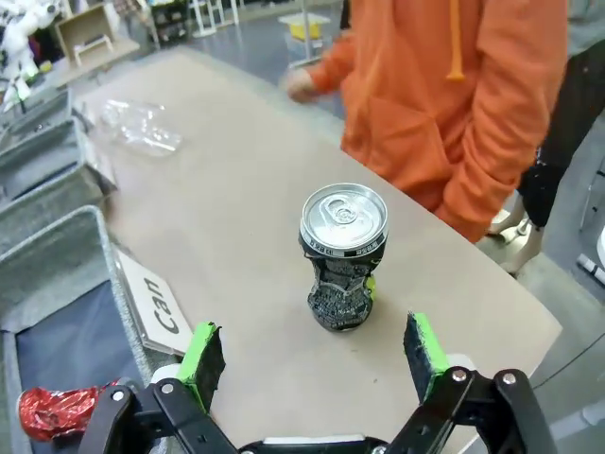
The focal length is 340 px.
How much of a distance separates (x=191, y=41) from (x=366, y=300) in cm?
575.3

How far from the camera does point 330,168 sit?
45.7 cm

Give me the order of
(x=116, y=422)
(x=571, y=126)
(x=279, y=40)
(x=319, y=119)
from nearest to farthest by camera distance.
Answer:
1. (x=116, y=422)
2. (x=571, y=126)
3. (x=319, y=119)
4. (x=279, y=40)

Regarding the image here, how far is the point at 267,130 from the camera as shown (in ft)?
1.78

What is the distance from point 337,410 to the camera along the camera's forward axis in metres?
0.25

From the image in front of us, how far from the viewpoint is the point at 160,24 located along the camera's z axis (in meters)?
4.17

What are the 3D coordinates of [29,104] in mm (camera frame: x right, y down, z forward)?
(-1780, -849, 1599)

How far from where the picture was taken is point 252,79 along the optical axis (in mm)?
3150

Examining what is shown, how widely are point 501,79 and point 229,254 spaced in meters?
0.37

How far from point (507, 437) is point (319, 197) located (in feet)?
0.58

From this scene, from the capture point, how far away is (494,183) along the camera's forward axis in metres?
0.39

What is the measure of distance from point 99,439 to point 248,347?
231mm

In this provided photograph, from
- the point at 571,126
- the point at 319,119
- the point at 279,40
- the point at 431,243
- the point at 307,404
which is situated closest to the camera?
the point at 307,404

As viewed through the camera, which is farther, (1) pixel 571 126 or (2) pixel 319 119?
(2) pixel 319 119

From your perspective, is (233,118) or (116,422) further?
(233,118)

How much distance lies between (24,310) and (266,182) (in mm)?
363

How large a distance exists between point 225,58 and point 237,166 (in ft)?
13.05

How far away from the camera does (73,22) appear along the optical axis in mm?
1733

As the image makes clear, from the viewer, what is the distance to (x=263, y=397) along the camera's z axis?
26.2cm

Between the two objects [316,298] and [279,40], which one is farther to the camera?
[279,40]

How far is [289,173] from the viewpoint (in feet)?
1.50

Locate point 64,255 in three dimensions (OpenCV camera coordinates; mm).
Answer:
(-280, 24, 334)

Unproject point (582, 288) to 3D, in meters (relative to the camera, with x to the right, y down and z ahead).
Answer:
(1.382, 0.266, 1.285)
